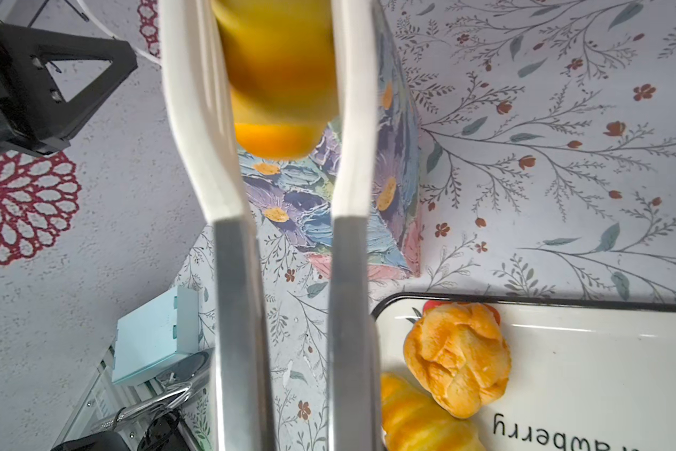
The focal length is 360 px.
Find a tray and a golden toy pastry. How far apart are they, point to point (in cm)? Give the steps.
Tray: at (665, 401), depth ~ 25.8 cm
Golden toy pastry: at (455, 345), depth ~ 30.6 cm
Gap across the image ~ 13.5 cm
Depth gap = 30.6 - 25.8 = 4.8 cm
Distance = sqrt(gap across the image**2 + depth gap**2) = sqrt(13.5**2 + 4.8**2) = 14.3 cm
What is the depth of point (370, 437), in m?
0.060
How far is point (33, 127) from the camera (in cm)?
24.3
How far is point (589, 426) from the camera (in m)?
0.276
